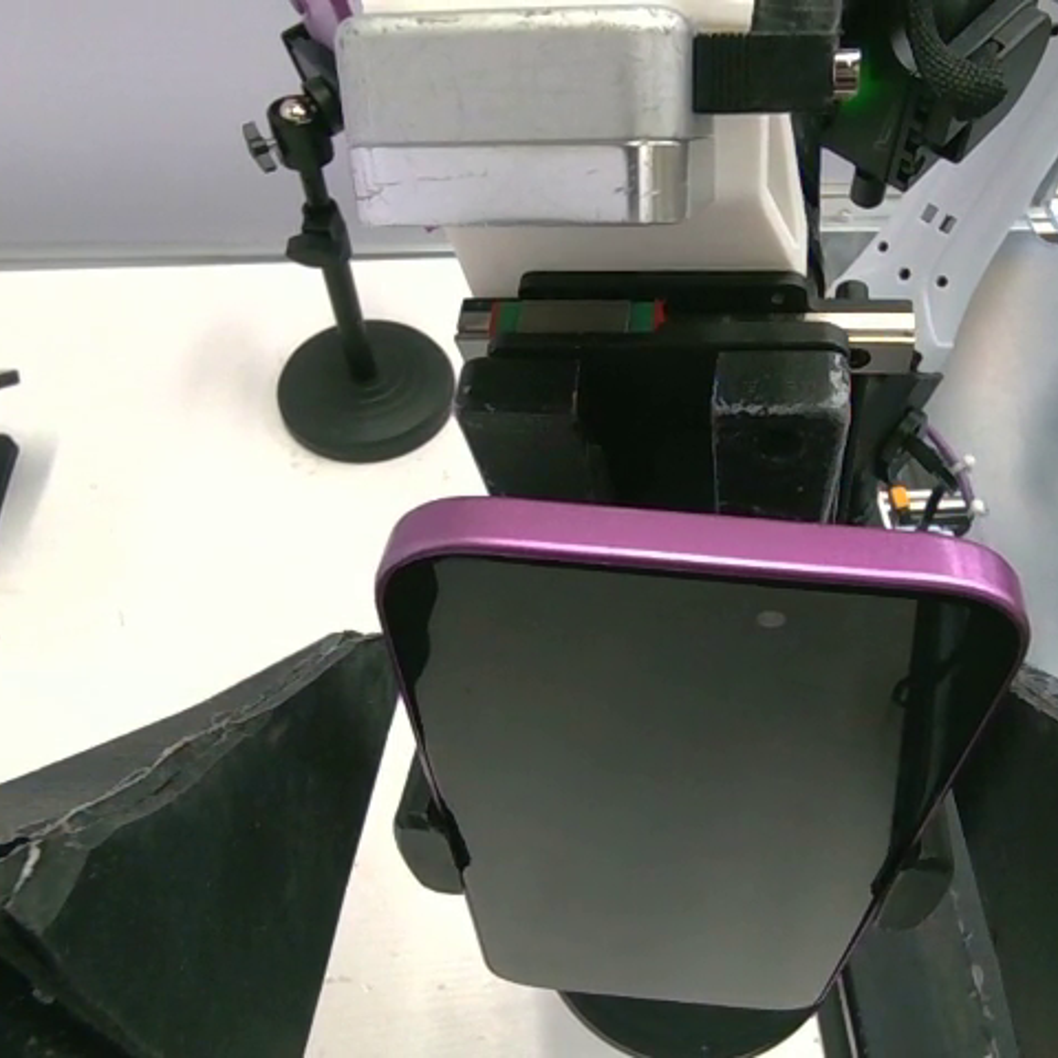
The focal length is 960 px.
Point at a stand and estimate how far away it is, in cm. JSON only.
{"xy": [364, 384], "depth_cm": 61.0}
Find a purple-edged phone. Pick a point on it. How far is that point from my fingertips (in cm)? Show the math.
Where the fingertips would meet: pixel (656, 658), depth: about 14.9 cm
Purple-edged phone: pixel (704, 684), depth: about 11.0 cm
Ahead = object depth - fingertip depth = 11.0 - 14.9 = -3.9 cm
Right of the fingertips: about 0.6 cm
Down from the fingertips: about -0.2 cm
Distance = sqrt(ahead^2 + right^2 + down^2) = sqrt((-3.9)^2 + 0.6^2 + (-0.2)^2) = 4.0 cm
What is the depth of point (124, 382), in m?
0.616
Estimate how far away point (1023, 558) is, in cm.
60.5
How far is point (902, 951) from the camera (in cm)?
46.6
